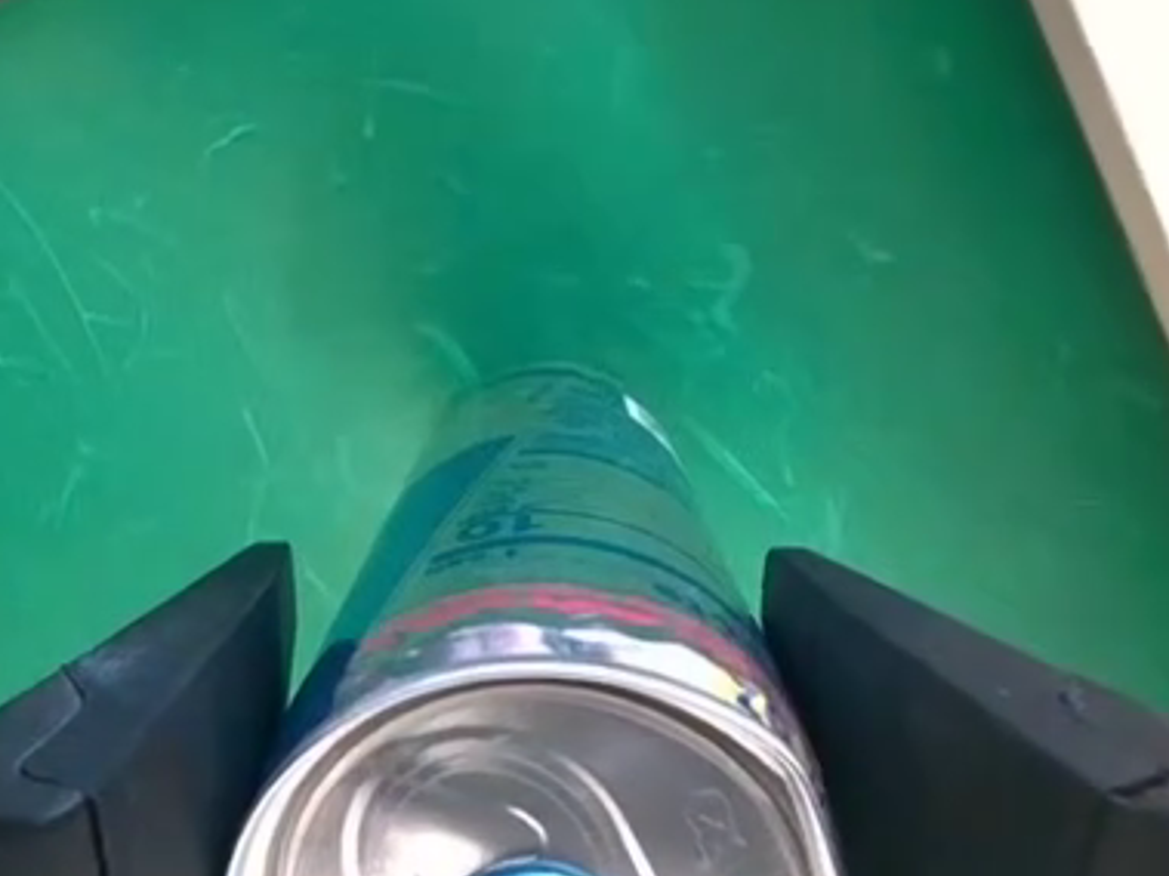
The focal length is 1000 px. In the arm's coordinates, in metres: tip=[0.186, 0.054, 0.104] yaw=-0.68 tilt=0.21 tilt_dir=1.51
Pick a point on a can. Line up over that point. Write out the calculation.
Can: at (528, 744)
Where the gripper would land: (529, 589)
Gap right in the picture ≈ 0.001 m
Gap up in the picture ≈ 0.000 m
Picture right, in the arm's axes = (cos(yaw), sin(yaw)) = (cos(-0.68), sin(-0.68)) = (0.778, -0.629)
Picture up, in the arm's axes = (-sin(yaw), cos(yaw)) = (0.629, 0.778)
Move = gap right × picture right + gap up × picture up = 0.001 × (0.778, -0.629) + 0.000 × (0.629, 0.778) = (0.001, -0.001) m
Target = tip + move = (0.186, 0.054) + (0.001, -0.001) = (0.187, 0.053) m
Length of the move = √(0.001² + (-0.001)²) = 0.001 m
Lined up before moving (within 0.02 m)? 0.001 < 0.02, so yes
